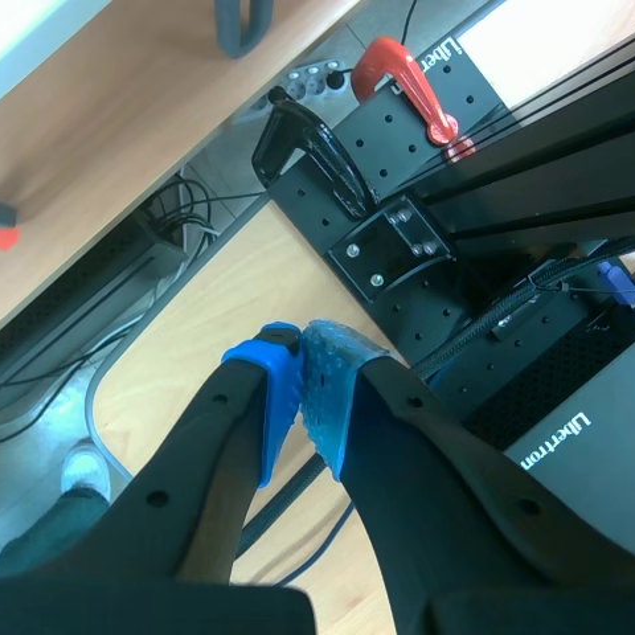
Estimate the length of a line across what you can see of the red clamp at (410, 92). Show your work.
Actual span ~ 9.7 cm
Edge pixels: (359, 58), (456, 123)
Apparent span = sqrt((456 - 359)**2 + (123 - 58)**2) = 117 px
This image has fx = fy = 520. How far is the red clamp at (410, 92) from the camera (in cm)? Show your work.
Distance = focal length * actual span / apparent span = 520 * 9.7 / 117 = 43.1 cm
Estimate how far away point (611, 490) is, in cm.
35.0
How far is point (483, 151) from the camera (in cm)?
24.9
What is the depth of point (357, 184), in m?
0.396
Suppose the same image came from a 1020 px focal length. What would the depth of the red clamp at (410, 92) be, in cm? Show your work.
Distance = focal length * actual span / apparent span = 1020 * 9.7 / 117 = 84.6 cm
